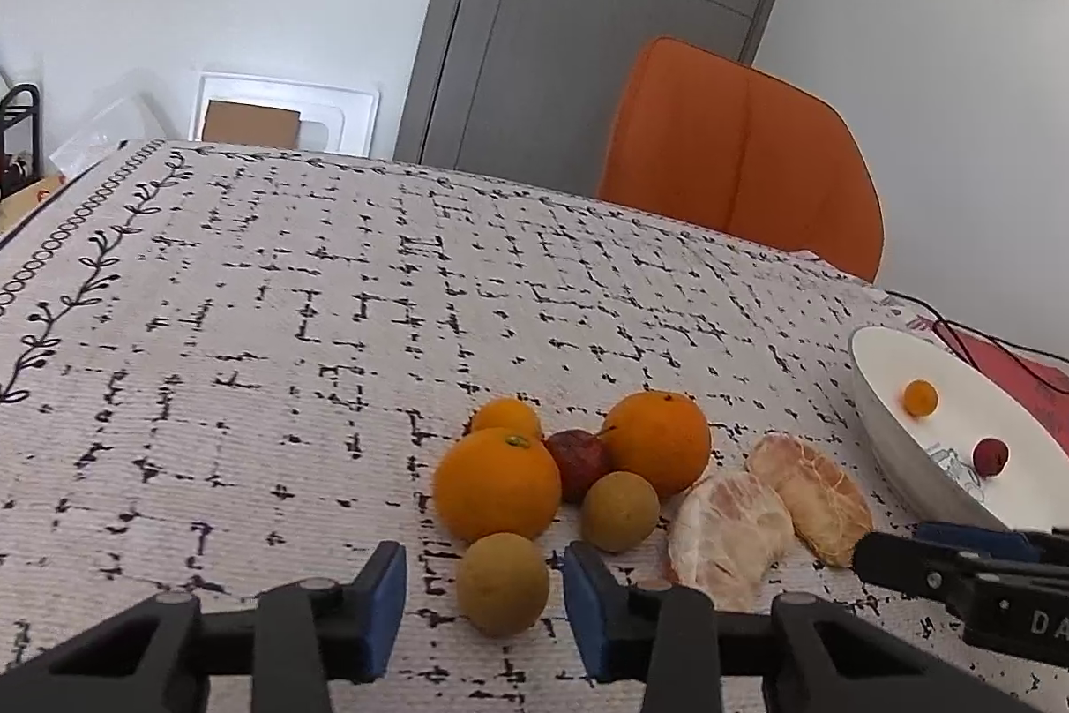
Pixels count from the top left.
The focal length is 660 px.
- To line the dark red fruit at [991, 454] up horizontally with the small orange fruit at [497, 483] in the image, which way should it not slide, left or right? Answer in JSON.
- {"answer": "right"}
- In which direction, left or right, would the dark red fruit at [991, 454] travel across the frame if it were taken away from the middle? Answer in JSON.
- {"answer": "right"}
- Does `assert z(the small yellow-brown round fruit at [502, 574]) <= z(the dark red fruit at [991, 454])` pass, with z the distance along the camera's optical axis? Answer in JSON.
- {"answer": "yes"}
